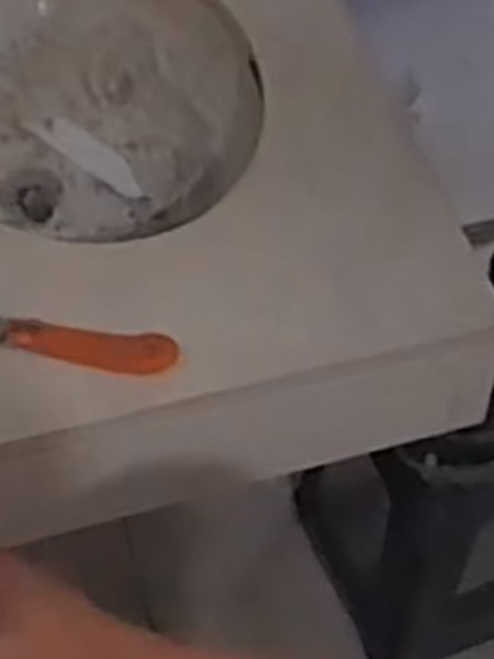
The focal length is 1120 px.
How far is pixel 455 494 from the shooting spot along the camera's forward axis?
1.24m

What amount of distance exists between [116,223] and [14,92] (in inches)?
8.03

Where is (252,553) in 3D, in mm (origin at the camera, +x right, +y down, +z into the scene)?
(9, 329, 1655)

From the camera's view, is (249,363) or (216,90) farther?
(216,90)

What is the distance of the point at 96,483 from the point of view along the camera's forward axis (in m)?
0.90

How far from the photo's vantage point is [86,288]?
35.90 inches

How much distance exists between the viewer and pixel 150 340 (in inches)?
33.87

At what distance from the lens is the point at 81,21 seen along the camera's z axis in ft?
3.97

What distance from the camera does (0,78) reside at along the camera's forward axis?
120.6 cm

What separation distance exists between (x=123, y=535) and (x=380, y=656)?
1.397ft

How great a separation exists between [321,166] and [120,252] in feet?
0.59

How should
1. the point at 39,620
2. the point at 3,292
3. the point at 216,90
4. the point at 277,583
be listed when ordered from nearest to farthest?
the point at 39,620, the point at 3,292, the point at 216,90, the point at 277,583

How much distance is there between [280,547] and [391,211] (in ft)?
2.84

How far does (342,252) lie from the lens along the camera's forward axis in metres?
0.91

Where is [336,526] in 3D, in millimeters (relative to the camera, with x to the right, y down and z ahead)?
(118, 259, 1468)

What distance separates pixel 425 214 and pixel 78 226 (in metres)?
0.39

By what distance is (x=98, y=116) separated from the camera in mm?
1203

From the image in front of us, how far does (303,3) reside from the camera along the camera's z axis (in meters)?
1.17

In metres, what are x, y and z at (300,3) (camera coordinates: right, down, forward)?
(0.056, -0.340, 1.170)

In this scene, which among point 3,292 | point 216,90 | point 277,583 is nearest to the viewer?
point 3,292

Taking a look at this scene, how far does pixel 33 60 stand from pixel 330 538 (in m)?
0.73

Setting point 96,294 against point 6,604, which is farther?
point 96,294
